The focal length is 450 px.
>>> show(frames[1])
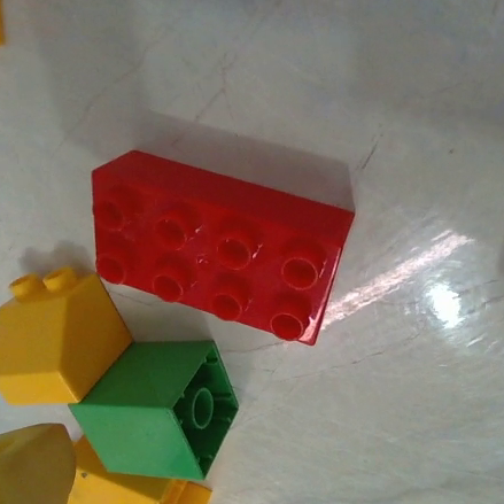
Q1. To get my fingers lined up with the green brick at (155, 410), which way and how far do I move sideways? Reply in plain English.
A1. I need to move sideways to line up with the green brick at (155, 410), and the move is 3.9 cm to the left.

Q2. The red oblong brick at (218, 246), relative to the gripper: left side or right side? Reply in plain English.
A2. The side of the gripper that the red oblong brick at (218, 246) is on is the left.

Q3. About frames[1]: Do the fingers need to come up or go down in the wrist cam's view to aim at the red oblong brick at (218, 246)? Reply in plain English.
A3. In my own camera frame, to point at the red oblong brick at (218, 246) I have to go up.

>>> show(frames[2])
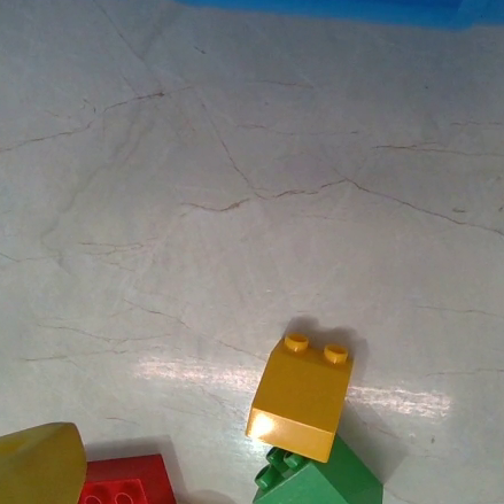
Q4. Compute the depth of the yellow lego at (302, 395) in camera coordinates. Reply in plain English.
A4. The camera sees the yellow lego at (302, 395) at a depth of 16.6 cm.

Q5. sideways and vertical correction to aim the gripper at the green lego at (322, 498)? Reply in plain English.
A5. Pointing the fingers straight at the green lego at (322, 498) calls for a shift of 1.1 cm to the right and 7.3 cm down.

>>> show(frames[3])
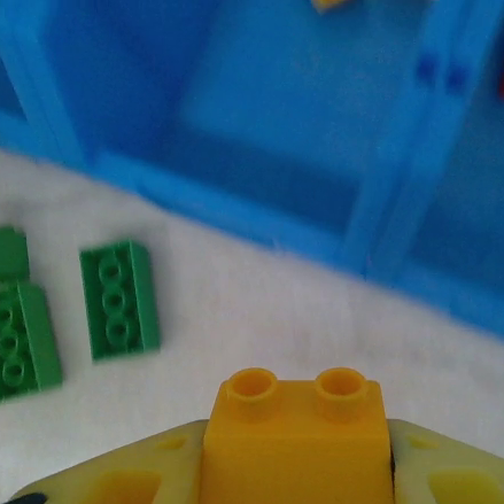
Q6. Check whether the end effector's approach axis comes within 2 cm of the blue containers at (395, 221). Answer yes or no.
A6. No.

